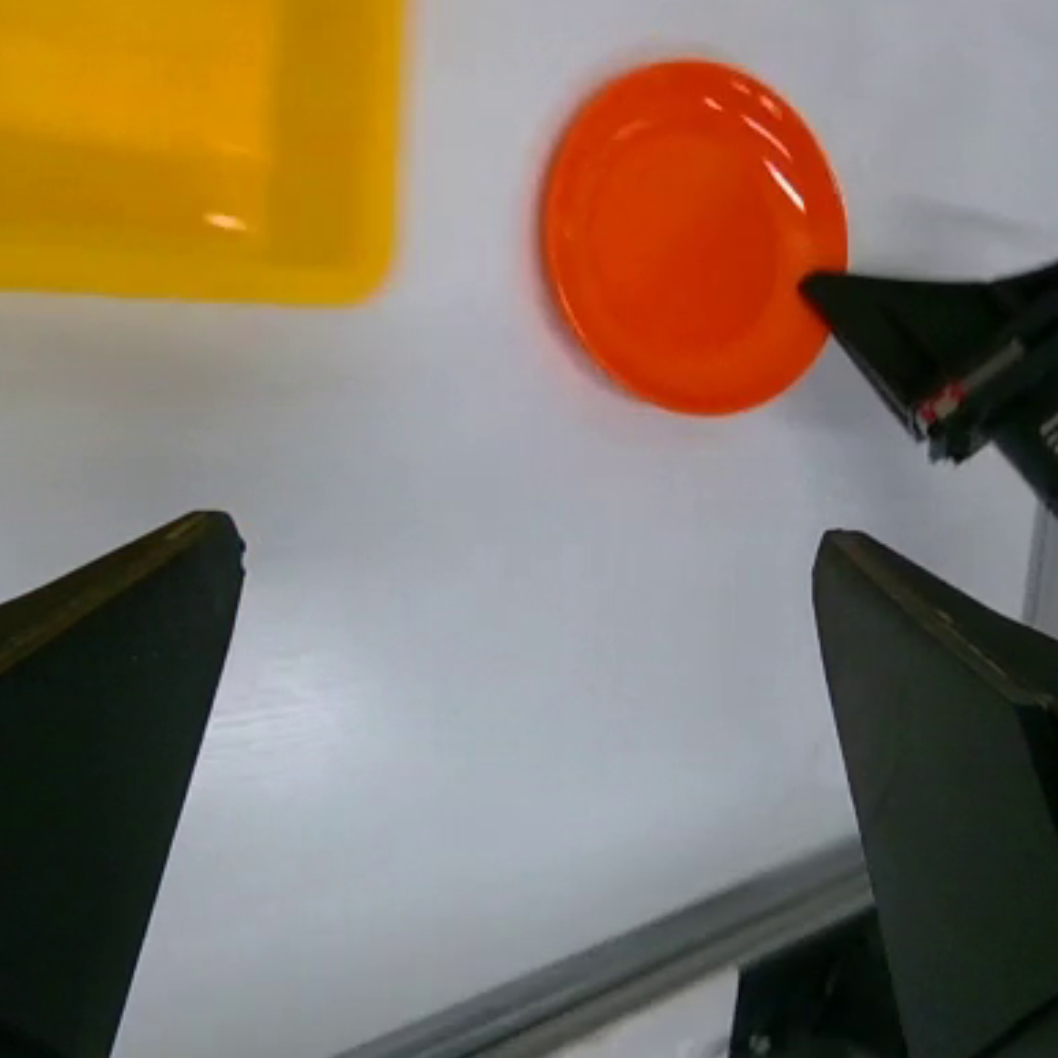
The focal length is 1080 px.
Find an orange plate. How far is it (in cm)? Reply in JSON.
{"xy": [693, 206], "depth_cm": 47.8}
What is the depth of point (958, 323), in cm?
45.8
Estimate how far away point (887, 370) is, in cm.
46.2
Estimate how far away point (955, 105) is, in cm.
61.8
